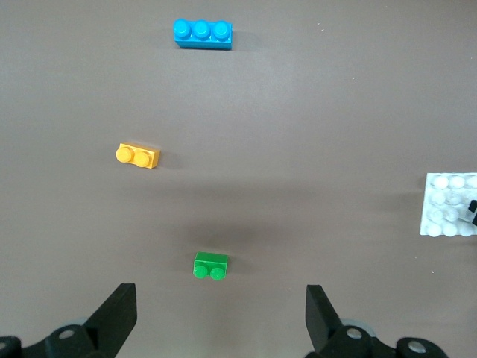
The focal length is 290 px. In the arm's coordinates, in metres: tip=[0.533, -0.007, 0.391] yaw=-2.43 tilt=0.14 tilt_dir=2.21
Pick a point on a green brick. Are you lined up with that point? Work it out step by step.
Green brick: pixel (209, 264)
Going straight down, the gripper lands at: (237, 168)
Gap right in the image ~ -0.056 m
Gap up in the image ~ -0.177 m
Image right, in the arm's axes = (cos(yaw), sin(yaw)) = (cos(-2.43), sin(-2.43)) = (-0.757, -0.653)
Image up, in the arm's axes = (-sin(yaw), cos(yaw)) = (0.653, -0.757)
Move = gap right * image right + gap up * image up = -0.056 * (-0.757, -0.653) + (-0.177) * (0.653, -0.757) = (-0.073, 0.171) m
Goal = tip + move = (0.533, -0.007) + (-0.073, 0.171) = (0.460, 0.164) m
Distance to move = sqrt((-0.073)**2 + 0.171**2) = 0.186 m
Lined up (within 0.02 m)? 0.186 >= 0.02, so no
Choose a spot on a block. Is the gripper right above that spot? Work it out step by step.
Block: pixel (201, 33)
Going straight down, the gripper lands at: (237, 168)
Gap right in the image ~ -0.051 m
Gap up in the image ~ 0.229 m
Image right, in the arm's axes = (cos(yaw), sin(yaw)) = (cos(-2.43), sin(-2.43)) = (-0.757, -0.653)
Image up, in the arm's axes = (-sin(yaw), cos(yaw)) = (0.653, -0.757)
Move = gap right * image right + gap up * image up = -0.051 * (-0.757, -0.653) + 0.229 * (0.653, -0.757) = (0.188, -0.140) m
Goal = tip + move = (0.533, -0.007) + (0.188, -0.140) = (0.721, -0.147) m
Distance to move = sqrt(0.188**2 + (-0.140)**2) = 0.234 m
Lined up (within 0.02 m)? 0.234 >= 0.02, so no
